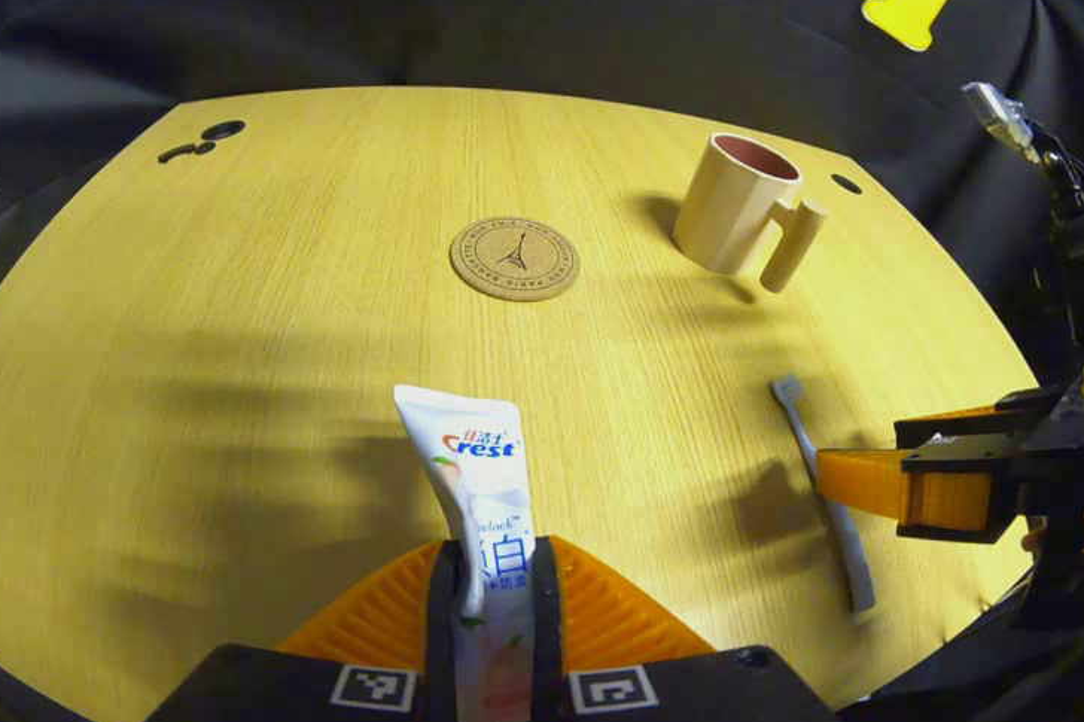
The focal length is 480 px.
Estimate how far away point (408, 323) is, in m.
0.278
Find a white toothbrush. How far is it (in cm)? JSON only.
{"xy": [789, 389], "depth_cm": 27.1}
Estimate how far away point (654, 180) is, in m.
0.432
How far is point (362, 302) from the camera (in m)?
0.285
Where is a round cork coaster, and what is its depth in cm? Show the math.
Position in the image: (511, 255)
Endpoints: (451, 259), (576, 259)
Size in pixels = 576 - 451 = 125 px
Actual size ~ 8.8 cm
Depth = focal length * actual size / size in pixels = 480 * 8.8 / 125 = 33.8 cm
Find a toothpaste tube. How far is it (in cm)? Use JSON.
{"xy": [465, 429], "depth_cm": 13.8}
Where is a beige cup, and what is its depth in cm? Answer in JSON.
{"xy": [743, 191], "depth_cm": 29.1}
